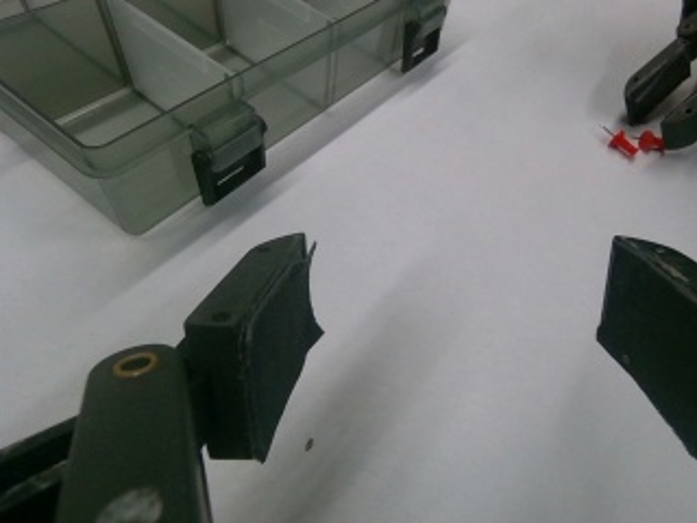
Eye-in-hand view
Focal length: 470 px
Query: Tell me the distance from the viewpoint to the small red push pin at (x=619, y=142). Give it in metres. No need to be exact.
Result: about 0.23 metres
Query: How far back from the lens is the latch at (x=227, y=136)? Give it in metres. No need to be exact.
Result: about 0.15 metres
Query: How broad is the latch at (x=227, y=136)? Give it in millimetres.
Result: about 26 millimetres
